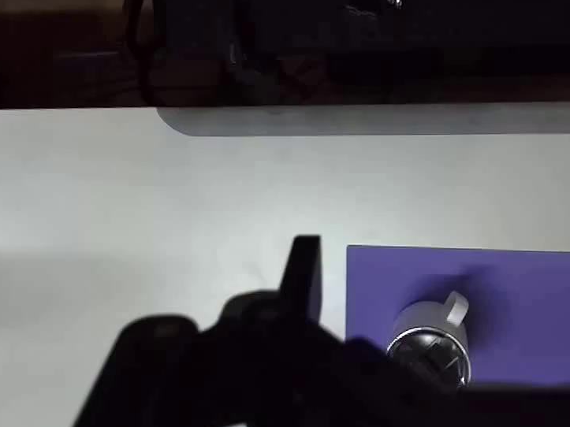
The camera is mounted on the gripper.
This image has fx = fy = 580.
### Determine the distance from the cup near (420,317) to the purple mat near (556,319). Reply in plain English.
approx 0.164 meters

### Say the depth of the point at (57,385). Reply in plain English.
Maybe 0.785 meters.

### quick check: the point at (147,399) or the purple mat near (556,319) closer to cam? Reply in plain English.
Going with the point at (147,399).

### From the camera, how far is the point at (421,348)? Reply in plain English.
I'd say 0.553 meters.

### I want the one farther from the camera, the point at (180,109) or the point at (108,64). Reply in plain English.
It's the point at (108,64).

### Say the depth of the cup near (420,317). Reply in plain English.
0.582 meters from the camera.

### distance from the point at (519,172) to the point at (108,64)? Reply in plain English.
Around 1.419 meters, point to point.

### Any idea how far the point at (378,291) is from the point at (147,399)? Reply in plain English.
I'd say 0.582 meters.

